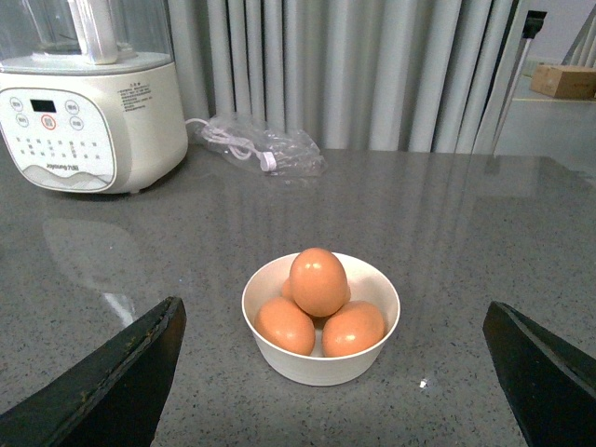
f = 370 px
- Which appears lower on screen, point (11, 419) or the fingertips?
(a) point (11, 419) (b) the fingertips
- (a)
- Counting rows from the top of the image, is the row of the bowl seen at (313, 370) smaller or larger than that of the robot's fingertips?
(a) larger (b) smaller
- (a)
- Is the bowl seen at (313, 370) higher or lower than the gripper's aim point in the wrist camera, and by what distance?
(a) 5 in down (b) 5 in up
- (a)
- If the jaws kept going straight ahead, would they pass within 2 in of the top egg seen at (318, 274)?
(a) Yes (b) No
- (b)
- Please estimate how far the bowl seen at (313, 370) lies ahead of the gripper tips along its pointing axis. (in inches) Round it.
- 4 in
